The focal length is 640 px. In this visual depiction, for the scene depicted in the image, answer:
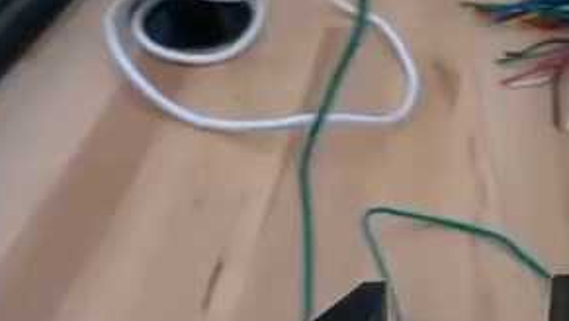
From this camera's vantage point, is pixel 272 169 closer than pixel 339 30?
Yes

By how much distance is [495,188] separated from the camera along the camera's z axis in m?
0.28

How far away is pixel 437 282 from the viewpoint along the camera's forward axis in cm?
24.4

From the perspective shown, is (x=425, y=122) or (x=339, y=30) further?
(x=339, y=30)

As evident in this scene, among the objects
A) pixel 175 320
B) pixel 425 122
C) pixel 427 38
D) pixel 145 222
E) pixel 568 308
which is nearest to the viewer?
pixel 568 308

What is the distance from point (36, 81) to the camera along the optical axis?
0.33 metres

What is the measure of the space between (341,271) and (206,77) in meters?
0.14

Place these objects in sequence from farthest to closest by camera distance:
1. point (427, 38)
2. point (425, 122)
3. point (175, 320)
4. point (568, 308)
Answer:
point (427, 38) > point (425, 122) > point (175, 320) > point (568, 308)

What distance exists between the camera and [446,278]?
0.25 metres

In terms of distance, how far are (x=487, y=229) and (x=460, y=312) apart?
0.04 meters

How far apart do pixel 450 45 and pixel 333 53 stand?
0.231 ft

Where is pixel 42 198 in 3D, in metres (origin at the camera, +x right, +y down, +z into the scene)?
(-0.094, 0.016, 0.277)

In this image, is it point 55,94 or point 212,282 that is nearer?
point 212,282

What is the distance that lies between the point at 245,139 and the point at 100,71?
0.09m

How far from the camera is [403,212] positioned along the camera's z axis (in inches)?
10.64

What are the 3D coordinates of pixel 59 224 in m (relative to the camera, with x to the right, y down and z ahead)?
(-0.085, 0.025, 0.268)

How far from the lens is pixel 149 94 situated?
319 millimetres

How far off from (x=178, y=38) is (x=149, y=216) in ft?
0.40

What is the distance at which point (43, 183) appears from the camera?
0.931 feet

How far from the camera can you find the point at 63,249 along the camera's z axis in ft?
0.85

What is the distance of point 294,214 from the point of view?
10.65 inches

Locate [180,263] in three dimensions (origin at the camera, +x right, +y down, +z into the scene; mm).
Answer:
(-38, 40, 253)

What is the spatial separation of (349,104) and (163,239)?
0.384 feet
